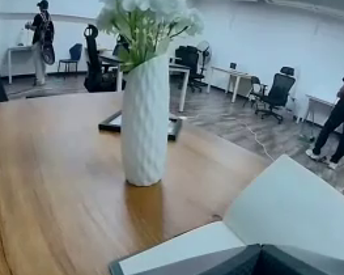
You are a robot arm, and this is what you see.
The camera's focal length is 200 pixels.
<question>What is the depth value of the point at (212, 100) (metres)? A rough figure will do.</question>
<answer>Roughly 4.67 m from the viewpoint.</answer>
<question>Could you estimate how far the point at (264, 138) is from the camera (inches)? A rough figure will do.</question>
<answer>I'd estimate 111 in.</answer>
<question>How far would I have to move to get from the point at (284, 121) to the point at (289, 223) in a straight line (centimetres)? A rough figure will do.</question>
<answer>About 448 cm apart.</answer>
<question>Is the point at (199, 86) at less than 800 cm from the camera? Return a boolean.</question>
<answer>true</answer>
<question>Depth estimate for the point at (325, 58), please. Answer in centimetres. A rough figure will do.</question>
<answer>About 345 cm.</answer>
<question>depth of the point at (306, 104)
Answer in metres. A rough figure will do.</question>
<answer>Close to 3.86 m.</answer>
